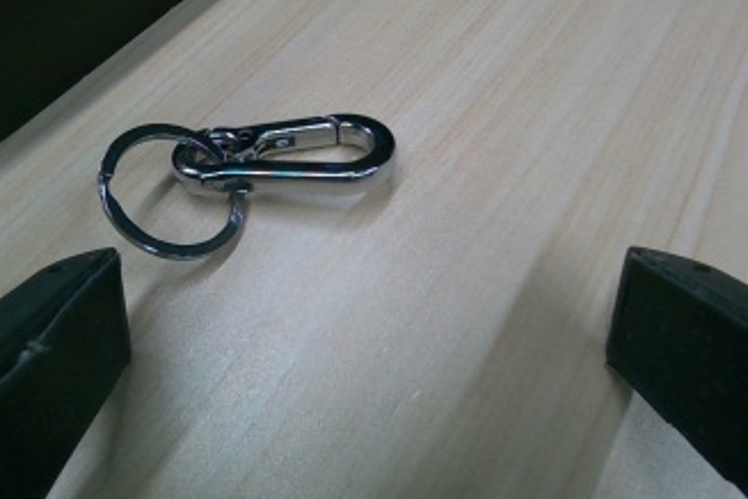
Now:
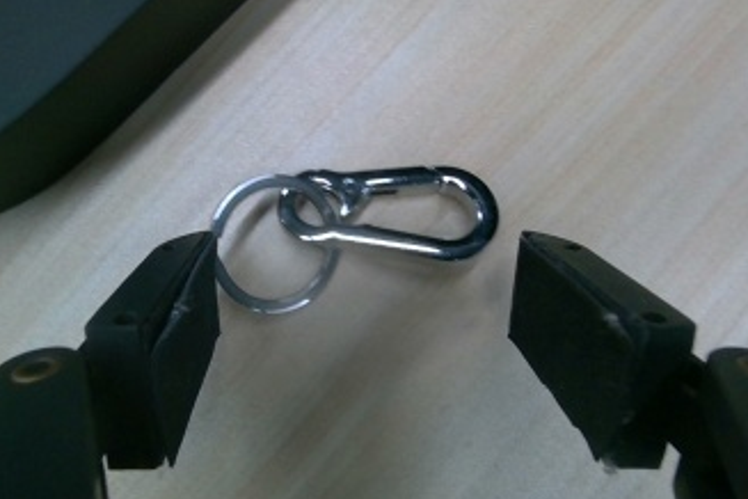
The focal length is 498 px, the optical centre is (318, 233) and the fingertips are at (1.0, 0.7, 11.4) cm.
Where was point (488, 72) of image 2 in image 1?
[374, 49]
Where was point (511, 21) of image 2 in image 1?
[387, 16]
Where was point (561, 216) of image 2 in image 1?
[469, 150]
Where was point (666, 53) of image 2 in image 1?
[529, 24]
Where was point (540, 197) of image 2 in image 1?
[446, 138]
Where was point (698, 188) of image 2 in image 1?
[595, 117]
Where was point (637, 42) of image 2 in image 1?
[501, 19]
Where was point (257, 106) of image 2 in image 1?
[162, 95]
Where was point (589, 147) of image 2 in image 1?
[481, 94]
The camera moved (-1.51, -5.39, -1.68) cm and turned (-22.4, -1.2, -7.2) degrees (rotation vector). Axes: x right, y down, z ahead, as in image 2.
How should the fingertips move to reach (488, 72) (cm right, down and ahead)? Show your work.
Match in image 1: (374, 49)
Lens distortion: small
Without the rotation = (374, 49) rotated by (22.4, 1.2, 7.2) degrees = (445, -214)
Shift in y = -214 - 72 = -286 px
Pixels from centre = -214 - 233 = -447 px
Depth = (focal length · move down - pixels from centre · move ahead) / shift = (498 · (-5.39) - (-447) · (-1.68)) / (-286) = (-2684.22 - 750.96) / (-286) = -3435.18 / (-286) = 12.0 cm
Right of the camera = (x - centre x) · depth / focal length = (488 - 318) · 12.0 / 498 = 4.1 cm
Down from the camera = (y - centre y) · depth / focal length = (72 - 233) · 12.0 / 498 = -3.9 cm
Offset = (right, down, depth) - fingertips = (4.1, -3.9, 12.0) - (1.0, 0.7, 11.4) = (3.1, -4.6, 0.6) cm
Is that point where the fingertips would close? no
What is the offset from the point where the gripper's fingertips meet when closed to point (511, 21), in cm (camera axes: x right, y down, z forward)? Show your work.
Match in image 1: (387, 16)
Lens distortion: small
Without the rotation = (387, 16) rotated by (22.4, 1.2, 7.2) degrees = (471, -266)
Shift in y = -266 - 21 = -287 px
Pixels from centre = -266 - 233 = -499 px
Depth = (focal length · move down - pixels from centre · move ahead) / shift = (498 · (-5.39) - (-499) · (-1.68)) / (-287) = (-2684.22 - 838.32) / (-287) = -3522.54 / (-287) = 12.3 cm
Right of the camera = (x - centre x) · depth / focal length = (511 - 318) · 12.3 / 498 = 4.8 cm
Down from the camera = (y - centre y) · depth / focal length = (21 - 233) · 12.3 / 498 = -5.2 cm
Offset = (right, down, depth) - fingertips = (4.8, -5.2, 12.3) - (1.0, 0.7, 11.4) = (3.8, -5.9, 0.9) cm
Is that point where the fingertips would close? no
